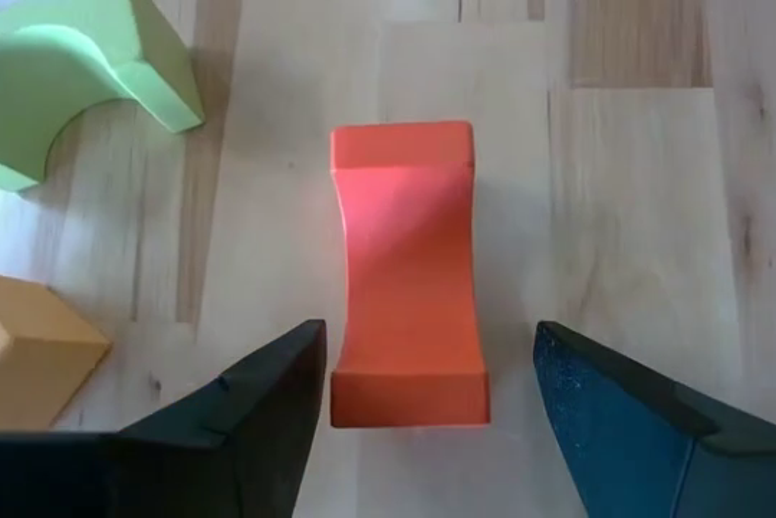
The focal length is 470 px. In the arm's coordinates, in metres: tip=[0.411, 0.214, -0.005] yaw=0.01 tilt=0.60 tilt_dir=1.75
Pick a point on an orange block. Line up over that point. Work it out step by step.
Orange block: pixel (6, 353)
Where the gripper would land: (439, 344)
Offset right in the picture ≈ -0.088 m
Offset up in the picture ≈ -0.003 m
Picture right, in the arm's axes = (cos(yaw), sin(yaw)) = (cos(0.01), sin(0.01)) = (1.000, 0.010)
Picture up, in the arm's axes = (-sin(yaw), cos(yaw)) = (-0.010, 1.000)
Move = offset right × picture right + offset up × picture up = -0.088 × (1.000, 0.010) + (-0.003) × (-0.010, 1.000) = (-0.088, -0.004) m
Goal = tip + move = (0.411, 0.214) + (-0.088, -0.004) = (0.323, 0.210) m
Length of the move = √((-0.088)² + (-0.004)²) = 0.088 m
Already lined up (within 0.02 m)? 0.088 ≥ 0.02, so no
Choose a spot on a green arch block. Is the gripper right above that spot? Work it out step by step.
Green arch block: pixel (51, 72)
Where the gripper would land: (439, 344)
Offset right in the picture ≈ -0.098 m
Offset up in the picture ≈ 0.069 m
Picture right, in the arm's axes = (cos(yaw), sin(yaw)) = (cos(0.01), sin(0.01)) = (1.000, 0.010)
Picture up, in the arm's axes = (-sin(yaw), cos(yaw)) = (-0.010, 1.000)
Move = offset right × picture right + offset up × picture up = -0.098 × (1.000, 0.010) + 0.069 × (-0.010, 1.000) = (-0.099, 0.068) m
Goal = tip + move = (0.411, 0.214) + (-0.099, 0.068) = (0.312, 0.282) m
Length of the move = √((-0.099)² + 0.068²) = 0.120 m
Lined up (within 0.02 m)? 0.120 ≥ 0.02, so no
